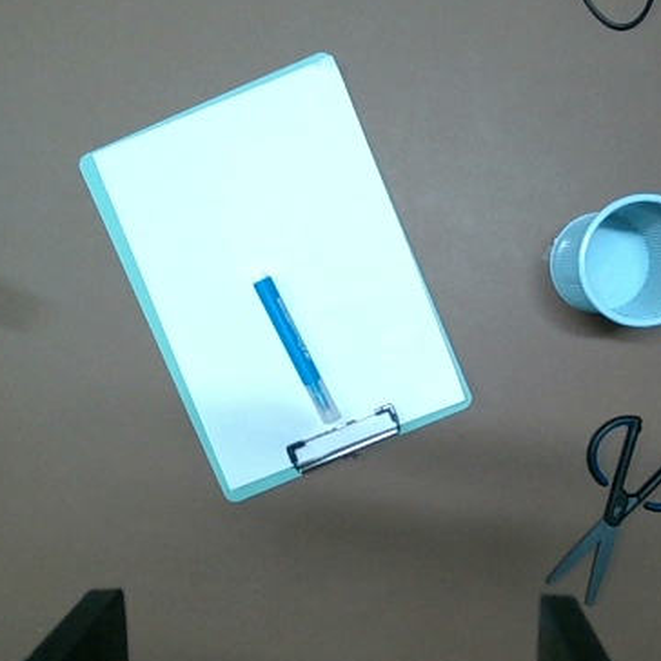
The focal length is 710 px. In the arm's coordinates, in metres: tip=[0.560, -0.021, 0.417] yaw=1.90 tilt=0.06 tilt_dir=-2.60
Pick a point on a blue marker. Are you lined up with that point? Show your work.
Blue marker: at (266, 289)
Spot straight below the gripper: (374, 402)
Error right in the picture ~ -0.086 m
Error up in the picture ~ 0.093 m
Picture right, in the arm's axes = (cos(yaw), sin(yaw)) = (cos(1.90), sin(1.90)) = (-0.323, 0.946)
Picture up, in the arm's axes = (-sin(yaw), cos(yaw)) = (-0.946, -0.323)
Move = error right * picture right + error up * picture up = -0.086 * (-0.323, 0.946) + 0.093 * (-0.946, -0.323) = (-0.060, -0.111) m
Target = tip + move = (0.560, -0.021) + (-0.060, -0.111) = (0.500, -0.132) m
Distance to move = sqrt((-0.060)**2 + (-0.111)**2) = 0.126 m
Lined up (within 0.02 m)? 0.126 >= 0.02, so no
